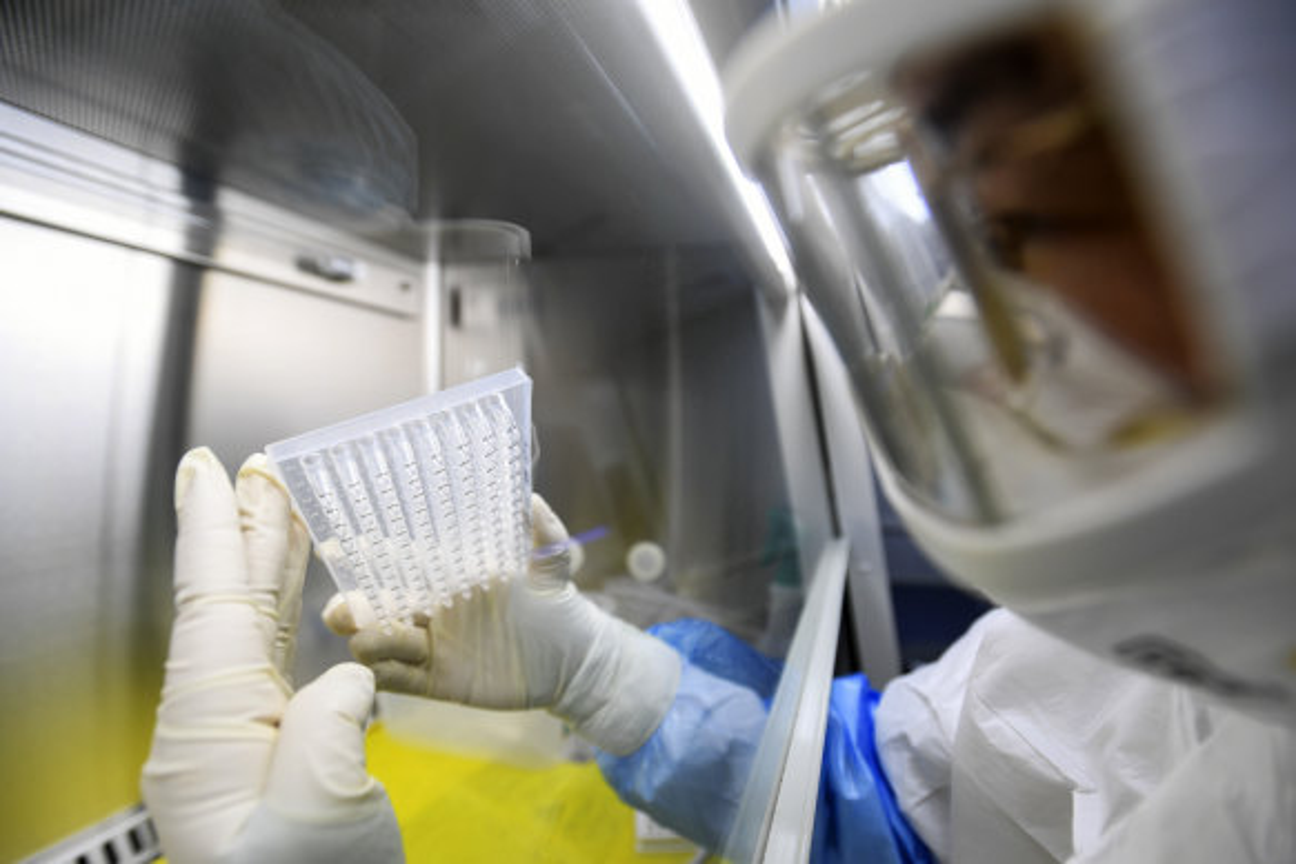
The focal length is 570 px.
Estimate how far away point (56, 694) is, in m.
0.301
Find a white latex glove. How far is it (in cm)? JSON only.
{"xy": [525, 651], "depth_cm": 35.4}
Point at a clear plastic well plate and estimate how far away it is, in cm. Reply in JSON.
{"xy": [421, 494], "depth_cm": 27.4}
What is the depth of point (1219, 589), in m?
0.159
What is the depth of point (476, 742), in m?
0.409
